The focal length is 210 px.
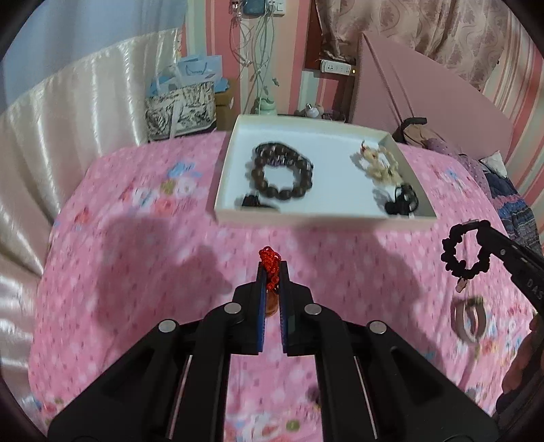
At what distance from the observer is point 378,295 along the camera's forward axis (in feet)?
0.71

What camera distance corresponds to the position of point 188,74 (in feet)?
2.28

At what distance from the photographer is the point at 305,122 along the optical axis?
38.8 cm

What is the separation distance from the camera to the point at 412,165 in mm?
372

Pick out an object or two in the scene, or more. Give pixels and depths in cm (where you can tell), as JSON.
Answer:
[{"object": "watch", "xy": [470, 318]}, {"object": "red knotted cord", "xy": [270, 259]}, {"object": "pink floral bed", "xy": [142, 306], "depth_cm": 18.5}, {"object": "white tray", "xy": [227, 177]}, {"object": "black beaded bracelet", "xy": [464, 251]}]

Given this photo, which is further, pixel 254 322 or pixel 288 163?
pixel 288 163

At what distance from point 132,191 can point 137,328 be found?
0.20 m

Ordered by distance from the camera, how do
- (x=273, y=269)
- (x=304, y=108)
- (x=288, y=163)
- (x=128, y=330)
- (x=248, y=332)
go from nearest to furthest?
(x=248, y=332) < (x=273, y=269) < (x=128, y=330) < (x=288, y=163) < (x=304, y=108)

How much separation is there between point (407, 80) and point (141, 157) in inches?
45.23

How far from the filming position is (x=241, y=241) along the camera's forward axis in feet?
0.82

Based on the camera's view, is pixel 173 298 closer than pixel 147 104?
Yes

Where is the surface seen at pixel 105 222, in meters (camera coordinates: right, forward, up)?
(-0.243, 0.237, -0.008)

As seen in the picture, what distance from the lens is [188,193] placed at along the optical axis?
11.29 inches

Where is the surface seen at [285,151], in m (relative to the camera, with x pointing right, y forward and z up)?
(0.022, 0.313, 0.100)

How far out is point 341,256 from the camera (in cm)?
24.7

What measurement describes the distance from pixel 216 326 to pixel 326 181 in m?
0.30

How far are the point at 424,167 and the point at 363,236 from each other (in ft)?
0.91

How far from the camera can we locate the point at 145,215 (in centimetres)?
24.9
